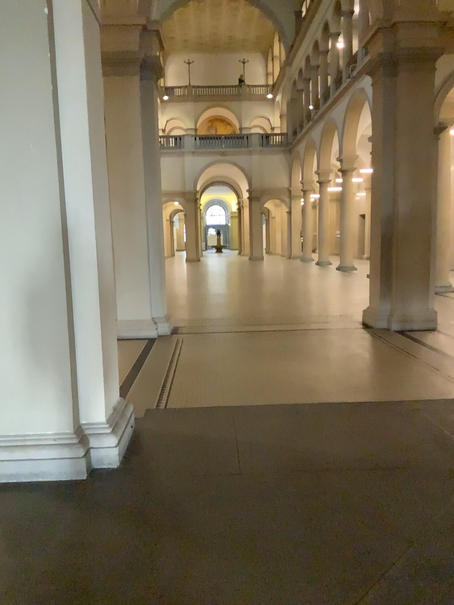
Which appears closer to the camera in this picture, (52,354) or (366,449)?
(52,354)

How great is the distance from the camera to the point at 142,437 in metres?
3.89

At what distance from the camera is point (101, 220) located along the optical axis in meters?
3.36

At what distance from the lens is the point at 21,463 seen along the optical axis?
326cm

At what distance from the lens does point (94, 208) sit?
3.29m

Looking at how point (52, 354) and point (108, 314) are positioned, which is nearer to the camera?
point (52, 354)

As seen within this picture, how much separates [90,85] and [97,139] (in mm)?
336

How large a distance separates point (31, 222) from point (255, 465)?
2.15 metres

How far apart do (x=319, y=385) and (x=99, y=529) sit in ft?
9.22

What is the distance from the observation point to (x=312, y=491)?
9.80 ft

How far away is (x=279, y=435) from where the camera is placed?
152 inches

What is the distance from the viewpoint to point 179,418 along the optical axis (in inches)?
167

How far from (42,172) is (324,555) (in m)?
2.67

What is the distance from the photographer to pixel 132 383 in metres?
4.88

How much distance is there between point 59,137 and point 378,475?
9.56ft

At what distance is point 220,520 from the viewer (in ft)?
8.88

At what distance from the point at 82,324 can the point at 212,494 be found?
1.37 metres

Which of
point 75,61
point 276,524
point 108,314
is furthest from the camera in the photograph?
point 108,314

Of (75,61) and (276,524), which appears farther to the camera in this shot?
(75,61)

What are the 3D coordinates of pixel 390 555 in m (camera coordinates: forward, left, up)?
(2.40, -0.79, -1.24)

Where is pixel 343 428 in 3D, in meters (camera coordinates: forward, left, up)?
(3.97, -0.93, -1.04)

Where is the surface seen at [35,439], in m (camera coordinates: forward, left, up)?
(3.29, 1.25, -0.95)

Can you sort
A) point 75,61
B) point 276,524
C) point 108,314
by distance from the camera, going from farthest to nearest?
point 108,314 > point 75,61 > point 276,524
